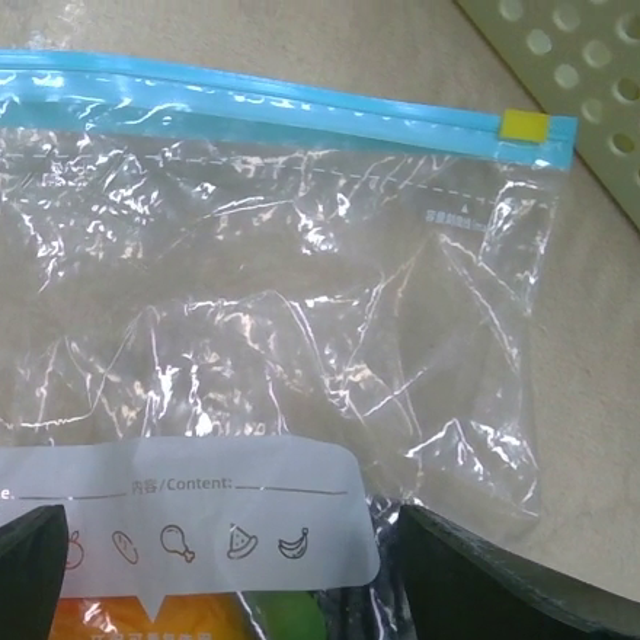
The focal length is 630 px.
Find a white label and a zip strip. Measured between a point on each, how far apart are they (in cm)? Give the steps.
White label: pixel (210, 515), depth ≈ 15.5 cm
Zip strip: pixel (115, 93), depth ≈ 16.7 cm
Difference in the image plane ≈ 11.2 cm
Depth difference = 16.7 - 15.5 = 1.2 cm
Distance = sqrt(difference in the image plane^2 + depth difference^2) = sqrt(11.2^2 + 1.2^2) = 11.3 cm
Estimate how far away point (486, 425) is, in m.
0.227
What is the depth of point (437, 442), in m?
0.225
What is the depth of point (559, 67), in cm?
21.1
